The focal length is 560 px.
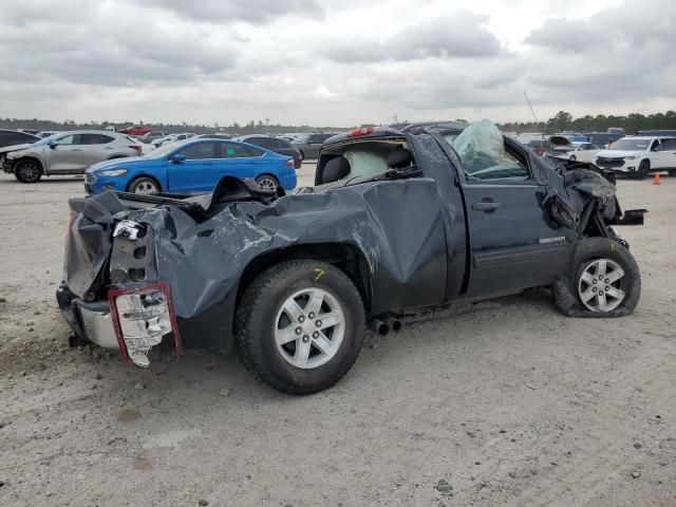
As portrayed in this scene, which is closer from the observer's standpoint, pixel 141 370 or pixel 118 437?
pixel 118 437

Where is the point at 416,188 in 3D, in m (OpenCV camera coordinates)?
(0.54, -0.45, 3.88)

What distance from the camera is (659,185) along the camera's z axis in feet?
58.9

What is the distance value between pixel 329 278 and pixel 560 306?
8.02 feet

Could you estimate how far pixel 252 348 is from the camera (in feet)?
10.6

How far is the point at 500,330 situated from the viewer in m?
4.62

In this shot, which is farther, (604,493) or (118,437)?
(118,437)

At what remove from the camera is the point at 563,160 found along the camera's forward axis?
525 cm

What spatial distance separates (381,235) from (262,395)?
1272 mm

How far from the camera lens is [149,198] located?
396 cm

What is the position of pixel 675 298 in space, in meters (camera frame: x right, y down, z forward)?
(3.24, 0.43, 5.41)

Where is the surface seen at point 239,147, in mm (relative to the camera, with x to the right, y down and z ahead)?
(-2392, -2572, 13641)

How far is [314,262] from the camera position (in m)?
3.46

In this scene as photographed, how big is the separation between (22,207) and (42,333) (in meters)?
8.58

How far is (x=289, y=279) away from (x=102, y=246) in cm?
110

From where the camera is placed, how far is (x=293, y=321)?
336cm

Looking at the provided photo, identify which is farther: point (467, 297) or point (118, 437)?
point (467, 297)

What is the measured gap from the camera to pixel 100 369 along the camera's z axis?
3887 mm

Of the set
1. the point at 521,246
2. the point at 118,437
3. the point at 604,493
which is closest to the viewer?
the point at 604,493

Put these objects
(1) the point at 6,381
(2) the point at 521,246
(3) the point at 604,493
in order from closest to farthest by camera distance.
(3) the point at 604,493 → (1) the point at 6,381 → (2) the point at 521,246

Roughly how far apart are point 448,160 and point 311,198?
1.18 meters

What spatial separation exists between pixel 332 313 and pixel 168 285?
1004 mm

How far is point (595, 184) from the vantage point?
189 inches
